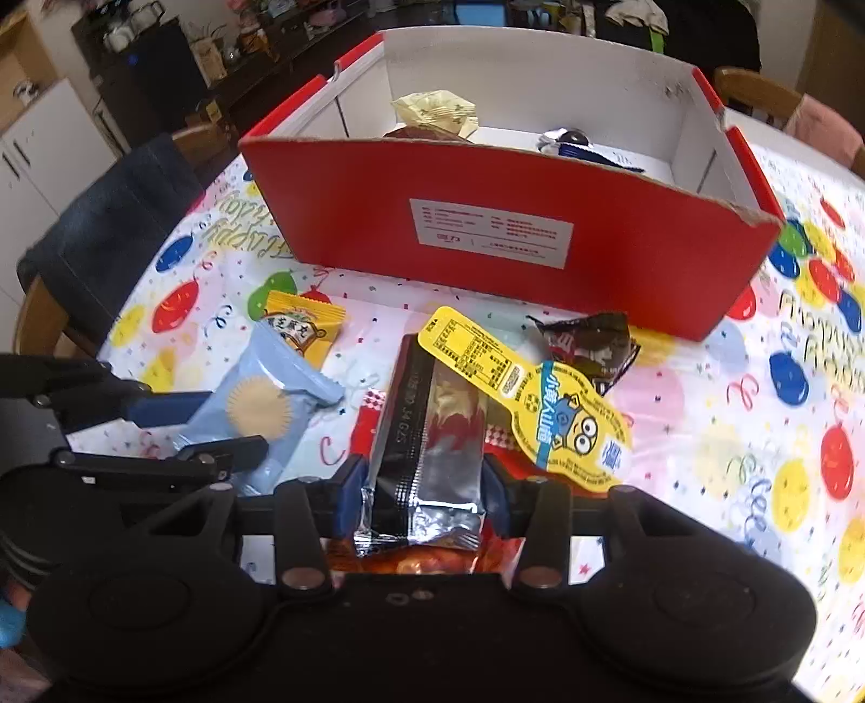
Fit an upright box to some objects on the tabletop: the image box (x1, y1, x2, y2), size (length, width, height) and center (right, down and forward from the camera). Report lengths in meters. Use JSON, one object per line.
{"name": "dark brown candy wrapper", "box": [529, 312, 640, 396], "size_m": [0.053, 0.022, 0.048], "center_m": [0.073, -0.001, 0.192]}

